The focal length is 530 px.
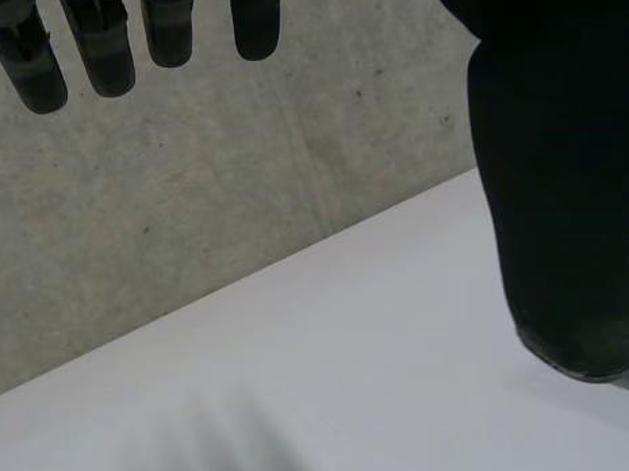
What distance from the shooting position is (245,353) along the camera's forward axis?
1.390 feet

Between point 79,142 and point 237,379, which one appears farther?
point 79,142

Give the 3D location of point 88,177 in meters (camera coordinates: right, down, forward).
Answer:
(-0.246, -0.063, 0.565)

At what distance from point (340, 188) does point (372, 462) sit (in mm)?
463

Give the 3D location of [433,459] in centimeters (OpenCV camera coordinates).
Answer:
(5.5, 10.4, 24.4)

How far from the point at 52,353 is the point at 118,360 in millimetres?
110

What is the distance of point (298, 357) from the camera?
385mm

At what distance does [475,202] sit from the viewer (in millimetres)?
600

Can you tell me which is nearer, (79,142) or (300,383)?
(300,383)

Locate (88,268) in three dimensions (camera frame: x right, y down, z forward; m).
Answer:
(-0.251, 0.037, 0.573)

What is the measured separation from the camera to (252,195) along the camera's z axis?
25.23 inches

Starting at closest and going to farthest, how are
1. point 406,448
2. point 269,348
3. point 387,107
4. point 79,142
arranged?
1. point 406,448
2. point 269,348
3. point 79,142
4. point 387,107

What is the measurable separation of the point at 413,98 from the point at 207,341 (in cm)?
43.0

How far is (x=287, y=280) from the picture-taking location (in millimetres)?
565

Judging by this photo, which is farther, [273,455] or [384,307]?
[384,307]

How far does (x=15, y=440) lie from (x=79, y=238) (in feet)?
0.74

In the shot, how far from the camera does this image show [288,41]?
641 mm

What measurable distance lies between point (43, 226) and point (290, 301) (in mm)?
281

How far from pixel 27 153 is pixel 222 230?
226 mm

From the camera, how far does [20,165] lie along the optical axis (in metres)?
0.54

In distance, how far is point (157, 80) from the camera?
58.5 centimetres

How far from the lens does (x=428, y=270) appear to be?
459mm

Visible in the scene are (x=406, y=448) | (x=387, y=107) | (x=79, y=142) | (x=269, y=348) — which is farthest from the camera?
(x=387, y=107)
